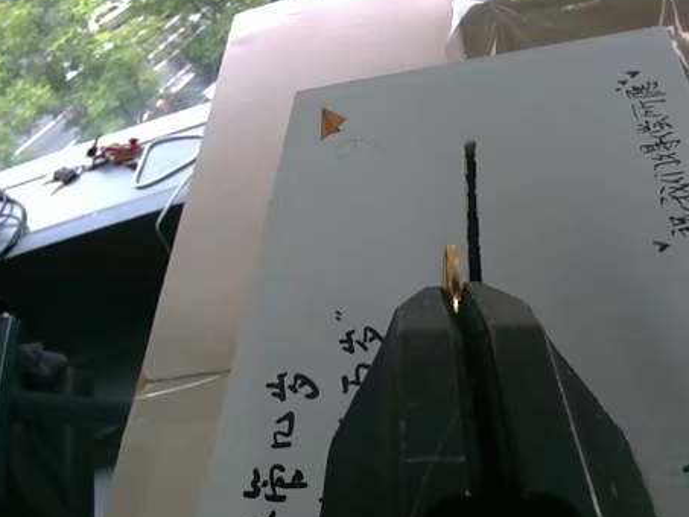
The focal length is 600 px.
distance camera to the spot at (580, 286) (cm): 11.8
camera-to-spot at (668, 82) distance (cm): 14.7
distance from camera to the white box seen at (566, 285) (cm): 11.9
